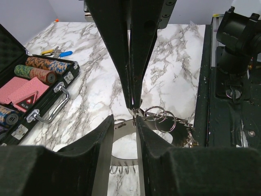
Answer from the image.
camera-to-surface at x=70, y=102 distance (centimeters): 42.4
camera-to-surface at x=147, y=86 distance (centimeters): 42.2
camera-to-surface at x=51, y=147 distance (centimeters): 34.6
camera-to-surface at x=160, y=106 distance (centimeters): 37.6
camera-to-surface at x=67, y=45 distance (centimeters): 62.5
